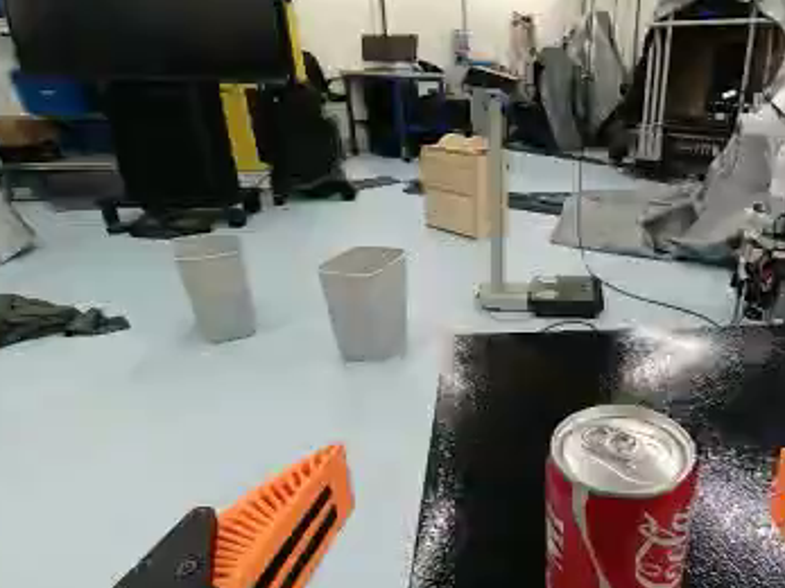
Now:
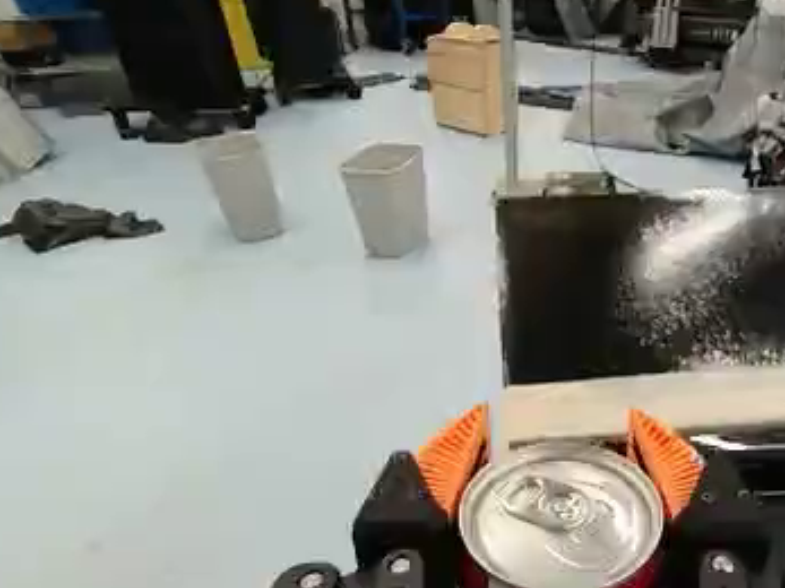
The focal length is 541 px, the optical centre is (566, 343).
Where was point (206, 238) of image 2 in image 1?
[175, 336]
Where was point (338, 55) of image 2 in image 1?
[337, 160]
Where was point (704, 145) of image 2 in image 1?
[690, 251]
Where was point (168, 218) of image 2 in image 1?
[136, 316]
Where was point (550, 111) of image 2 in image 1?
[539, 216]
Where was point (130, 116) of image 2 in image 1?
[120, 211]
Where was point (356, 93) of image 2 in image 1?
[350, 195]
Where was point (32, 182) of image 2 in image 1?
[5, 273]
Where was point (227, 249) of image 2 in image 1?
[195, 348]
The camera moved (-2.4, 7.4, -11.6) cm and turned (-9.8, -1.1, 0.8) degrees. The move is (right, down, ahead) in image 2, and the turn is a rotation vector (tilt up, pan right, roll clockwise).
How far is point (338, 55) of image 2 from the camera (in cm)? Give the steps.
Match in image 1: (337, 160)
Lens distortion: small
Without the rotation = (337, 160) rotated by (9.8, 1.1, -0.8) degrees = (329, 55)
Parallax in x = 329 - 338 = -9 px, too small to triangulate
Estimated depth ~ 440.1 cm
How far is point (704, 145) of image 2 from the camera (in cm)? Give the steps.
Match in image 1: (690, 251)
Lens distortion: small
Without the rotation = (690, 251) rotated by (9.8, 1.1, -0.8) degrees = (705, 149)
Parallax in y = 149 - 145 = 4 px, too small to triangulate
Estimated depth ~ 325.7 cm
